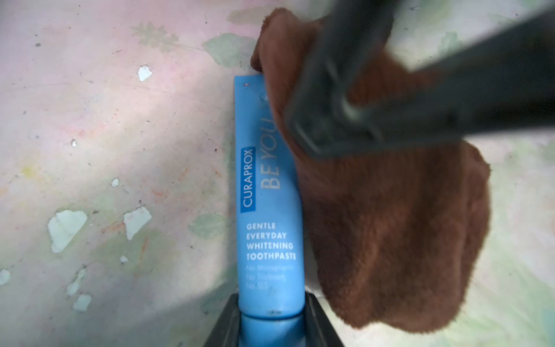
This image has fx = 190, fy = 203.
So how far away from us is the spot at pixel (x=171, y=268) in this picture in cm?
9.9 centimeters
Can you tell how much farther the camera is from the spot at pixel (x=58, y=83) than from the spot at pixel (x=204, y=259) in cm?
2.1 centimeters
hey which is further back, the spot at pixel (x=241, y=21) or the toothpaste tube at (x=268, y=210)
the spot at pixel (x=241, y=21)
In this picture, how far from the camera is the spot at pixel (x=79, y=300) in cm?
9.2 centimeters
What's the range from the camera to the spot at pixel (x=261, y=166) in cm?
9.0 centimeters
